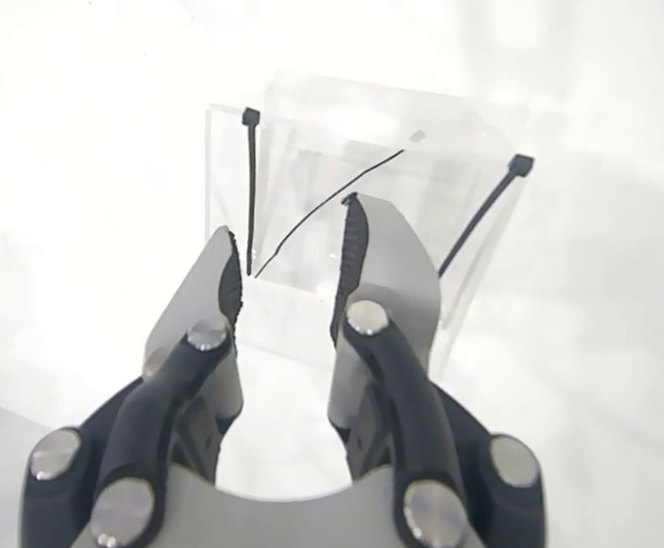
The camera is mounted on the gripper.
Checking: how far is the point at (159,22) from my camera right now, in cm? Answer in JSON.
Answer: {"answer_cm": 14.2}
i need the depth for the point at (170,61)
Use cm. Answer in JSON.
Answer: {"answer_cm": 14.9}
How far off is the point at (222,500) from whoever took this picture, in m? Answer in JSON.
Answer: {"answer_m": 0.064}
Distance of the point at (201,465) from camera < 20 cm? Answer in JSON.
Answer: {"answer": true}
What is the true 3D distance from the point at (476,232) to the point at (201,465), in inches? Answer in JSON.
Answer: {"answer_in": 5.0}
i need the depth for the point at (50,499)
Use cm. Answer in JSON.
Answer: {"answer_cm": 6.1}
